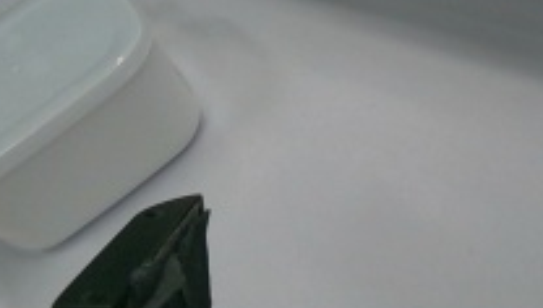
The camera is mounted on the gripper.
[request] What's the camera's distance to the container near (40, 105)? No need to be exact. Don't use digits.
[reply] Twenty-five centimetres.
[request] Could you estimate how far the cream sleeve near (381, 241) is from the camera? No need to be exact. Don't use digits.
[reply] Not in this picture.
